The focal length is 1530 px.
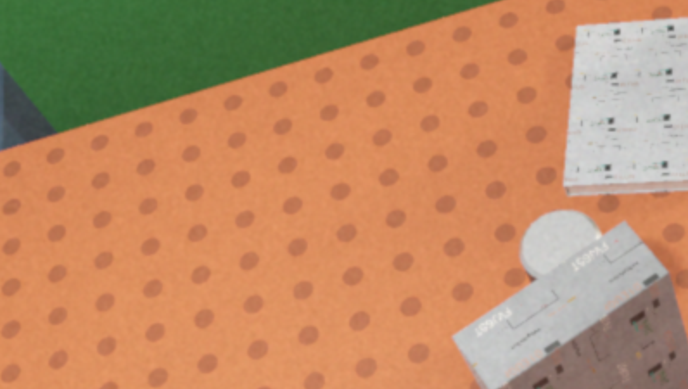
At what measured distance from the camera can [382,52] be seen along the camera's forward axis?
165.5 cm

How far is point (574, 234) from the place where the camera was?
1.326 metres

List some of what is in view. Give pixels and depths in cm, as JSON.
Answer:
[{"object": "book", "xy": [638, 108], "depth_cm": 148.8}]

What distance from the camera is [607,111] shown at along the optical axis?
1498 mm

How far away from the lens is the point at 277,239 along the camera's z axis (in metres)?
1.564

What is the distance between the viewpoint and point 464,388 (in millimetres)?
1405

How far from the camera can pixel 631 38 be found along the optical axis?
1.537m

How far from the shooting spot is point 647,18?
1568 millimetres

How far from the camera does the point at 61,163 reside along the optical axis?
67.45 inches
